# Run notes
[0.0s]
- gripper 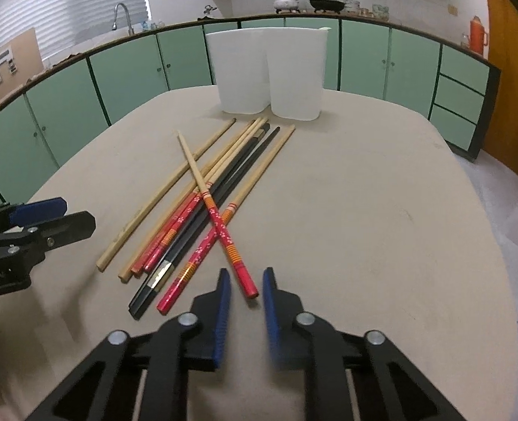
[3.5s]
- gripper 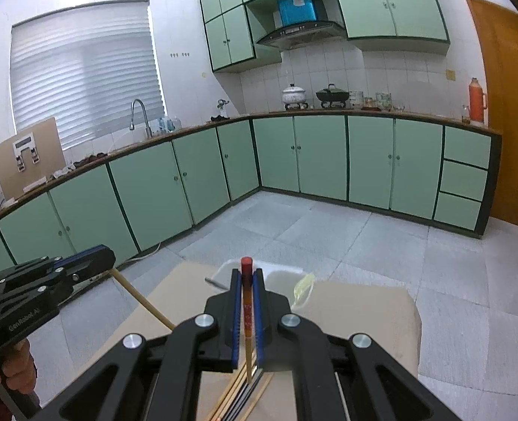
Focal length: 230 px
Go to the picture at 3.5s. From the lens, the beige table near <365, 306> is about 0.382 m away.
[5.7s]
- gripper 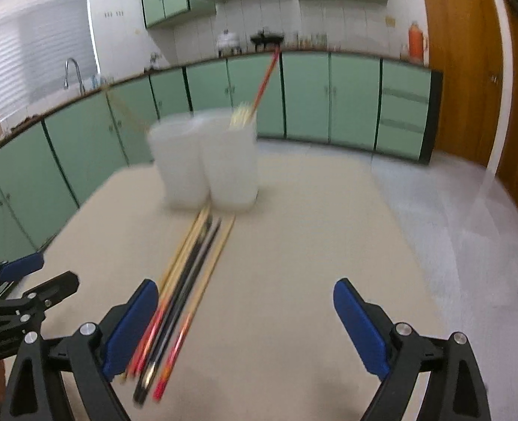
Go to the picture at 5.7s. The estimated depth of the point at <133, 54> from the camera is 1.675 m.
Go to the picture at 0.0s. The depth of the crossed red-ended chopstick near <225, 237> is 0.138 m.
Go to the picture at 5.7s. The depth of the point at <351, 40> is 1.487 m.
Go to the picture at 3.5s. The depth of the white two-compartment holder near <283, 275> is 0.343 m.
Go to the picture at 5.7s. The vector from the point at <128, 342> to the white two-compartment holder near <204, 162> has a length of 0.257 m.
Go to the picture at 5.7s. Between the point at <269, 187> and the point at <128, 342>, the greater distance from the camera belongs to the point at <269, 187>.
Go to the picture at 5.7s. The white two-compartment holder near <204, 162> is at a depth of 0.296 m.
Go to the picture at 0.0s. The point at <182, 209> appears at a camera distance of 0.166 m.
